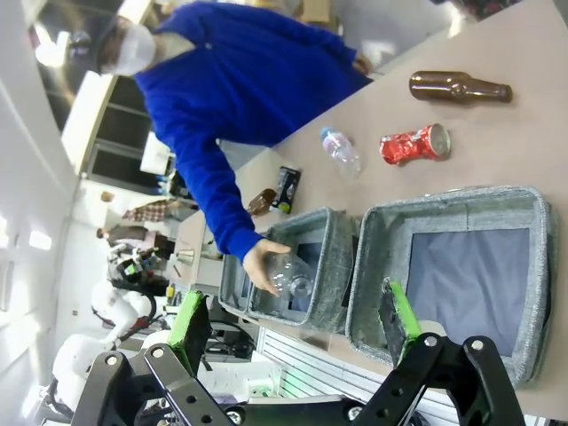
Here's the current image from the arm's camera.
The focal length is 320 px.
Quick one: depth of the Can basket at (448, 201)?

roughly 37.1 cm

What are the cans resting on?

a light beige tabletop

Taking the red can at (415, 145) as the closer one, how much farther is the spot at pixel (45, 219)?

roughly 302.5 cm

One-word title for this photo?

Sorting

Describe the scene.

A person in a blue top and a cap reaches over a table and holds a clear plastic bottle at a grey fabric basket. Bottles and cans, including a crushed red can and brown bottles, lie on the table near the baskets. The view is turned sideways, with black and green gripper fingers at the edge and other people and white robot arms in the background.

